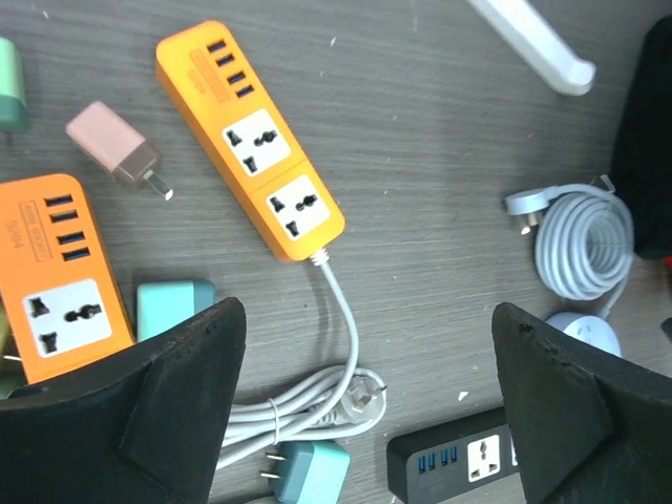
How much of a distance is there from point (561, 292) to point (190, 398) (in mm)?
410

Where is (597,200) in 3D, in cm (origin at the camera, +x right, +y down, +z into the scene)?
(25.5, -5.1, 42.0)

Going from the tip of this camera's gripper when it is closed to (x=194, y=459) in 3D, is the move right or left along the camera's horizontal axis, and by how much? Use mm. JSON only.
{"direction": "left", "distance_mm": 44}

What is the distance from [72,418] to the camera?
0.068 metres

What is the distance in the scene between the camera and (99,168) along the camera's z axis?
0.295 metres

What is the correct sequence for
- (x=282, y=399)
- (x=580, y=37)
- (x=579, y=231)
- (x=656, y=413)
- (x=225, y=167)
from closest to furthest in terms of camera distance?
(x=656, y=413), (x=225, y=167), (x=282, y=399), (x=579, y=231), (x=580, y=37)

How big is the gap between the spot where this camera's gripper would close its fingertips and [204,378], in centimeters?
5.6

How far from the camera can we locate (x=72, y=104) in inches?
11.41

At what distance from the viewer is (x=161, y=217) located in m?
0.309

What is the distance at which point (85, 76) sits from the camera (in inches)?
11.51

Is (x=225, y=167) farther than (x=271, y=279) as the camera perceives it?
No

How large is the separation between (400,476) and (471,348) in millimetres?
128

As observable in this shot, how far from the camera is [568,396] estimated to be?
8.7 cm

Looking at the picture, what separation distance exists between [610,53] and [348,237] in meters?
0.384

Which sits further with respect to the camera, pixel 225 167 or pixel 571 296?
pixel 571 296

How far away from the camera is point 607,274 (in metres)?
0.423

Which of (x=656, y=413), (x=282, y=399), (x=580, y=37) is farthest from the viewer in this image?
(x=580, y=37)

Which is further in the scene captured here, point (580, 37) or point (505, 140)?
point (580, 37)

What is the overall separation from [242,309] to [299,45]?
261 millimetres

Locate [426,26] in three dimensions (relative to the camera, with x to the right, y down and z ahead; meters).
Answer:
(0.079, -0.195, 0.387)

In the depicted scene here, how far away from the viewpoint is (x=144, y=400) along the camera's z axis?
87mm

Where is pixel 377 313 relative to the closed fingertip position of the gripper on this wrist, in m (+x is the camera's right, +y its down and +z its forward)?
(0.024, 0.031, 0.222)

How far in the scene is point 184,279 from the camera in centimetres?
31.5

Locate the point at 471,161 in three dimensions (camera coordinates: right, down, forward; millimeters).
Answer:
(125, -83, 407)

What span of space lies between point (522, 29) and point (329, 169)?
23.4 centimetres

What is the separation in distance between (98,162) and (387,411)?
0.276 meters

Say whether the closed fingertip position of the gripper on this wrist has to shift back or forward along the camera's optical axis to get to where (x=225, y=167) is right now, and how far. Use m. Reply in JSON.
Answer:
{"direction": "forward", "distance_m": 0.152}
